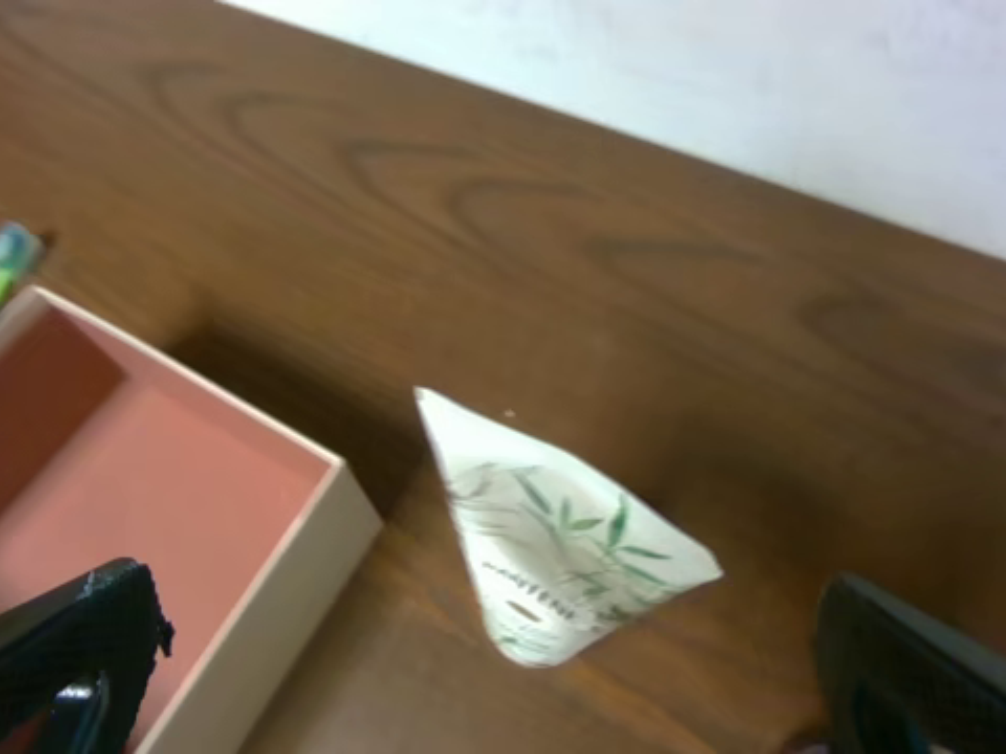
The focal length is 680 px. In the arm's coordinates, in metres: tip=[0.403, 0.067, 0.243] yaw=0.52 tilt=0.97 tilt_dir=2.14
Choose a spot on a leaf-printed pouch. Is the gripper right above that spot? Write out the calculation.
Leaf-printed pouch: pixel (577, 558)
Going straight down, the gripper lands at: (516, 730)
Error right in the picture ~ 0.020 m
Error up in the picture ~ 0.030 m
Picture right, in the arm's axes = (cos(yaw), sin(yaw)) = (cos(0.52), sin(0.52)) = (0.868, 0.497)
Picture up, in the arm's axes = (-sin(yaw), cos(yaw)) = (-0.497, 0.868)
Move = error right * picture right + error up * picture up = 0.020 * (0.868, 0.497) + 0.030 * (-0.497, 0.868) = (0.002, 0.036) m
Goal = tip + move = (0.403, 0.067) + (0.002, 0.036) = (0.405, 0.103) m
Distance to move = sqrt(0.002**2 + 0.036**2) = 0.036 m
Lined up (within 0.02 m)? 0.036 >= 0.02, so no
